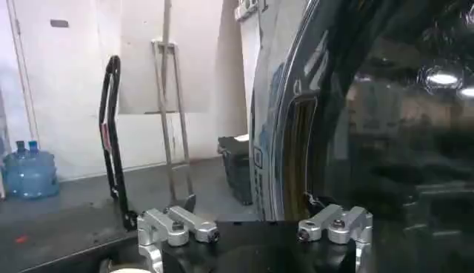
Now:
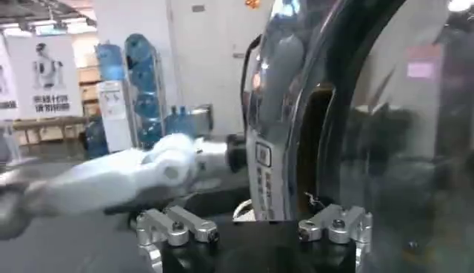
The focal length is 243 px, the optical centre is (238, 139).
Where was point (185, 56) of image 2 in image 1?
[40, 78]
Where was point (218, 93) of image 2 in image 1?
[89, 123]
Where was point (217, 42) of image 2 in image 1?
[86, 65]
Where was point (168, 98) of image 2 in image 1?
[12, 130]
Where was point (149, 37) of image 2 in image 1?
out of view
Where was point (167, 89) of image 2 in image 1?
[10, 118]
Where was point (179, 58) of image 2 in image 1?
[30, 80]
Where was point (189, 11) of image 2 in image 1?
[46, 25]
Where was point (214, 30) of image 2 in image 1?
[82, 51]
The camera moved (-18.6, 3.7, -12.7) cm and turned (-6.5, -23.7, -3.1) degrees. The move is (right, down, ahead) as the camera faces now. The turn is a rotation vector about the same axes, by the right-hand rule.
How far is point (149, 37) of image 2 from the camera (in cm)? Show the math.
Same point in image 1: out of view, so can't triangulate
Estimated depth ≈ 311.0 cm
